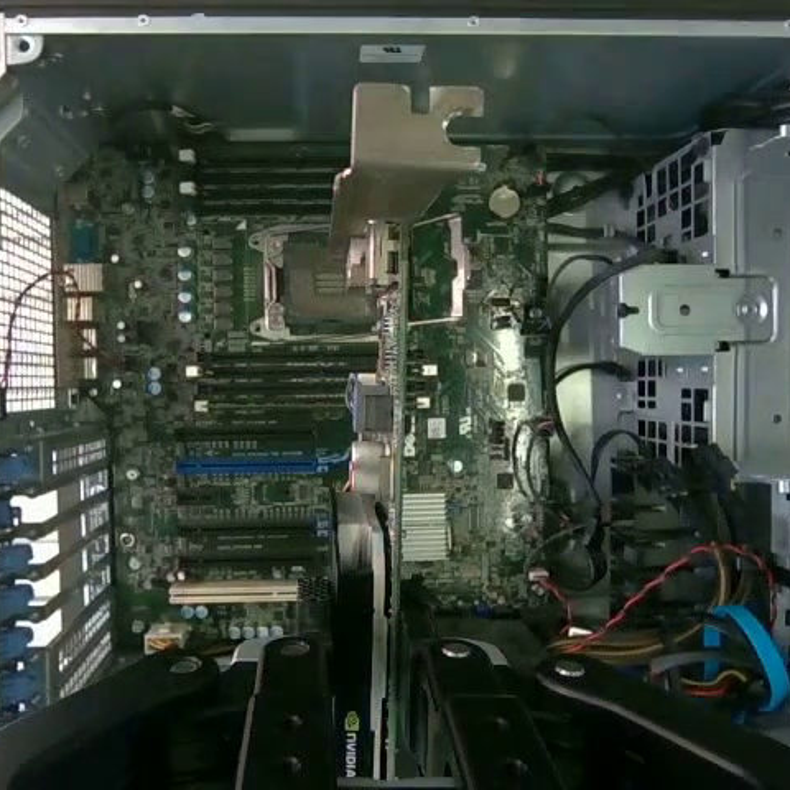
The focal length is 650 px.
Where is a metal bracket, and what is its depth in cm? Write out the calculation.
Pixel: (685, 308)
Endpoints: (697, 265), (697, 354)
Span in pixels = 354 - 265 = 89 px
Actual span: about 4.8 cm
Depth = focal length * actual span / span in pixels = 650 * 4.8 / 89 = 35.1 cm
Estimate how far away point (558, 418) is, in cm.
41.3
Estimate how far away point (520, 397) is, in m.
0.420
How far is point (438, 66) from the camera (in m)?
0.313
